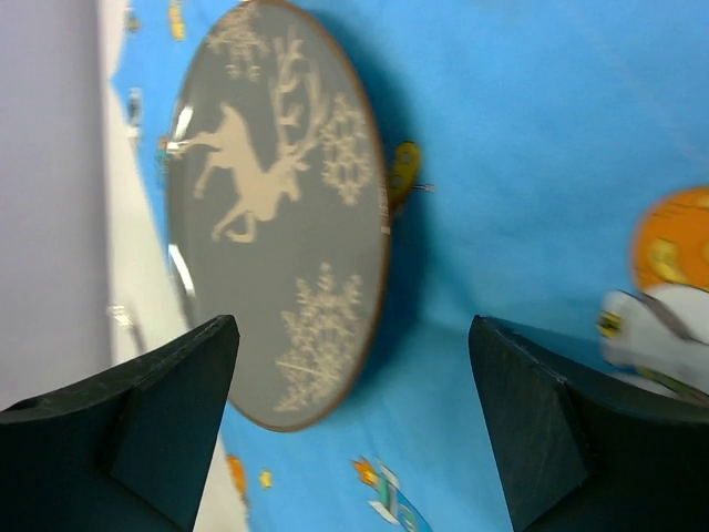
[request] Could you tell me how far apart point (308,329) and point (489,447) really are in millimeters?
[reply] 97 mm
[request] what depth is point (228,110) at
Give it in millimeters.
[reply] 248 mm
[request] Guess how far point (259,113) is from the lens. Give it in millimeters.
[reply] 227 mm
[request] Depth check: which is nearer the camera, point (211,279) or point (692,285)?
[reply] point (692,285)
[request] What depth would a depth sensor at the camera report for point (489,447) in millimeters?
[reply] 150 mm
[request] When you look at this photo, can you tell me which of the two, point (445,246) or point (308,329), is positioned farther away from the camera that took it?
[reply] point (308,329)
